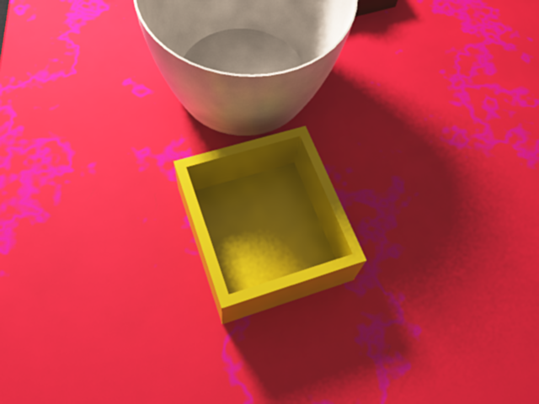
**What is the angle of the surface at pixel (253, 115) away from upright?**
roughly 13 deg

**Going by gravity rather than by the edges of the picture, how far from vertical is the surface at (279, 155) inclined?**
roughly 0 deg

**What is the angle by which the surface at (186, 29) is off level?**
roughly 72 deg

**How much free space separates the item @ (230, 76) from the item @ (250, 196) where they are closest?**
roughly 1.4cm

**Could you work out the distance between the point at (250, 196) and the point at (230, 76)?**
roughly 10.0cm

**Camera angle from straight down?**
roughly 26 deg

